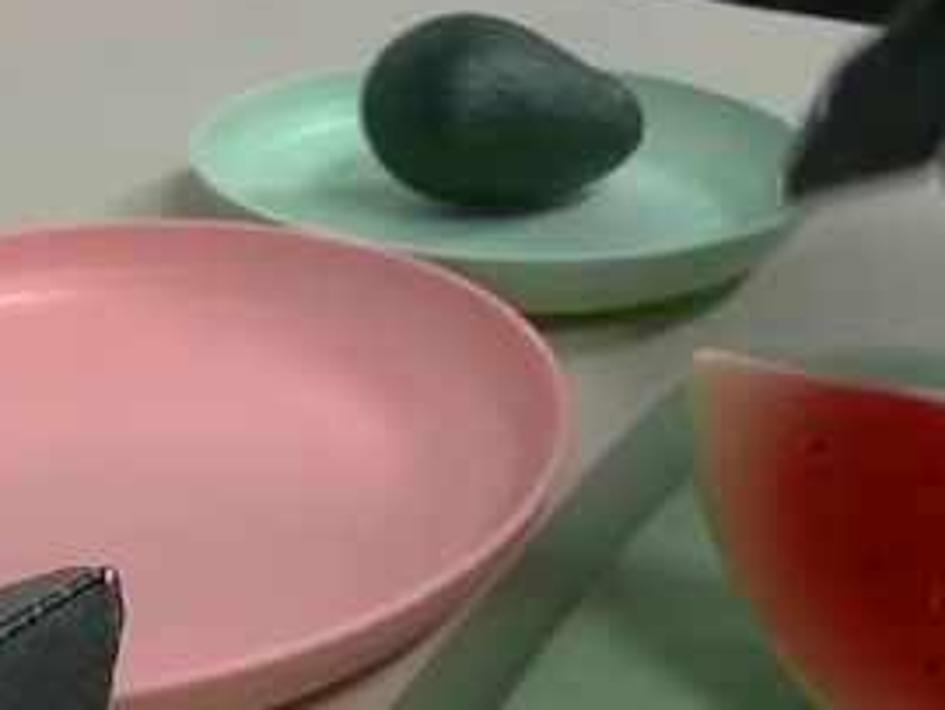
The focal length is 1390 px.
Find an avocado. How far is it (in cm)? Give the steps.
Location: (498, 110)
Edge pixels: (371, 61), (602, 176)
Span in the image = √((602 − 371)² + (176 − 61)²) = 258 px
Real span ≈ 7.3 cm
Depth = focal length × real span / span in the image = 1390 × 7.3 / 258 = 39.3 cm
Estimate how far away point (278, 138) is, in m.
0.438
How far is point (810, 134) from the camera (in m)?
0.275
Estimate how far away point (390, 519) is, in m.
0.248
